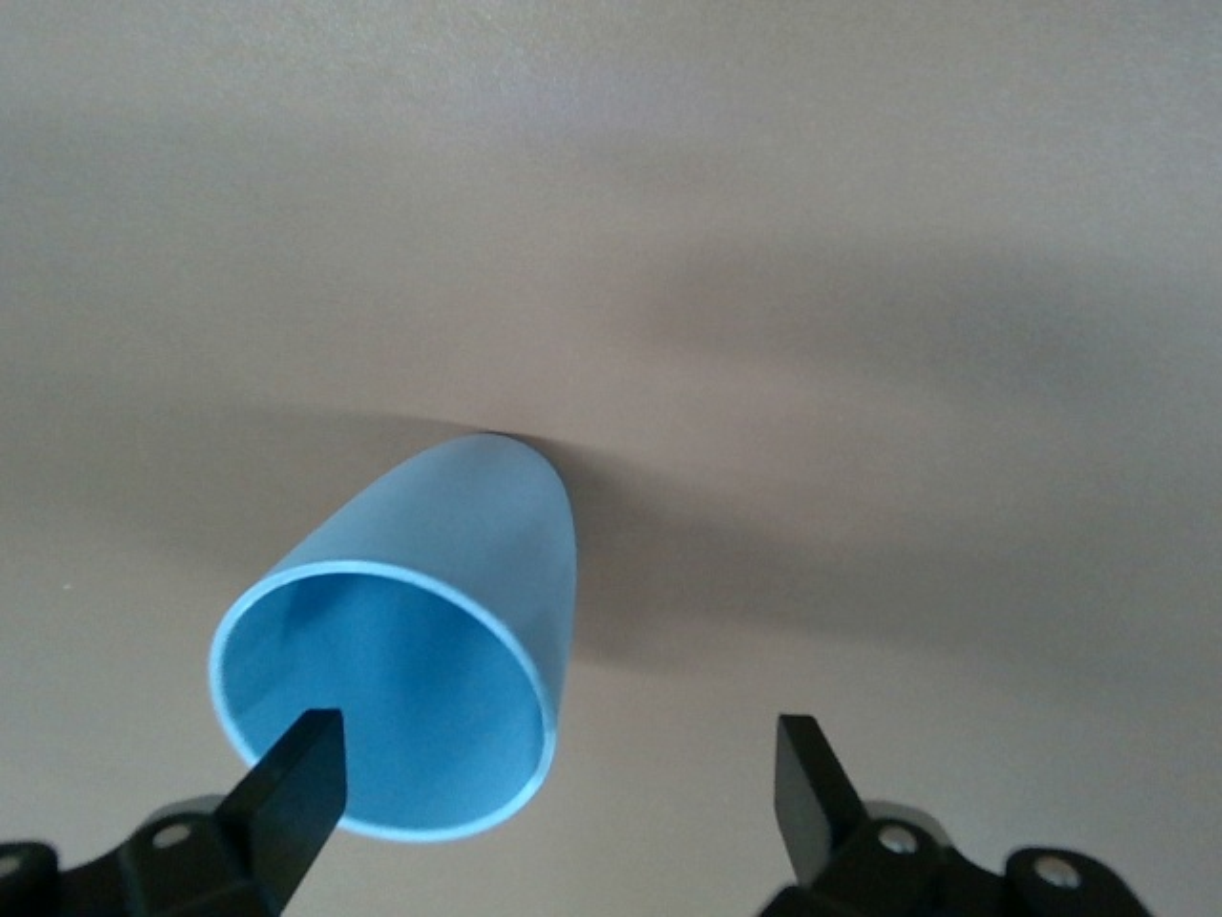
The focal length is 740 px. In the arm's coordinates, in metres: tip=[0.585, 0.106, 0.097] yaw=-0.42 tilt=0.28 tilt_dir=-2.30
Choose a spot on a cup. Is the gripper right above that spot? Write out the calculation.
Cup: at (413, 648)
Spot straight below the gripper: (567, 730)
Offset right in the image ≈ -0.056 m
Offset up in the image ≈ -0.022 m (measured in the arm's xy plane; from this camera angle, the point appears above the landing spot)
Image right, in the arm's axes = (cos(yaw), sin(yaw)) = (cos(-0.42), sin(-0.42)) = (0.913, -0.408)
Image up, in the arm's axes = (-sin(yaw), cos(yaw)) = (0.408, 0.913)
Move = offset right · image right + offset up · image up = -0.056 · (0.913, -0.408) + (-0.022) · (0.408, 0.913) = (-0.060, 0.003) m
Target = tip + move = (0.585, 0.106) + (-0.060, 0.003) = (0.525, 0.109) m
Length of the move = √((-0.060)² + 0.003²) = 0.060 m
Lined up (within 0.02 m)? 0.060 ≥ 0.02, so no
